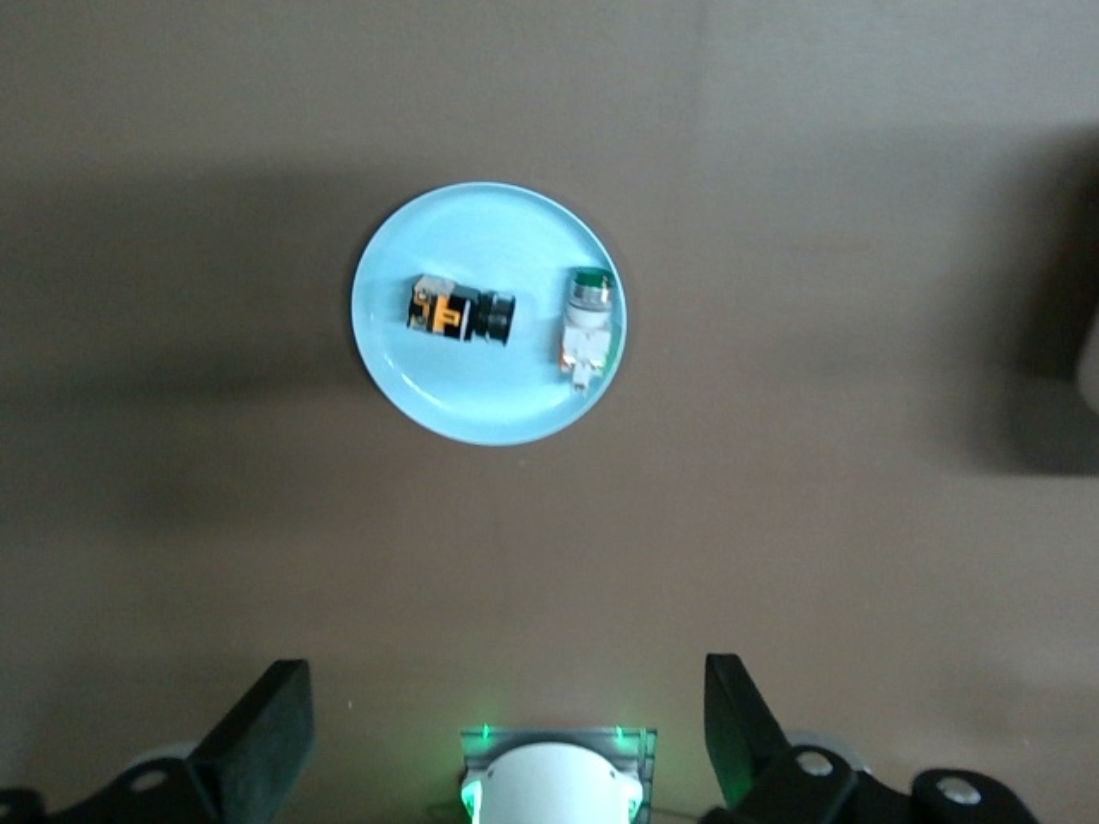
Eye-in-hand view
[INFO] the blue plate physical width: 18.6 cm
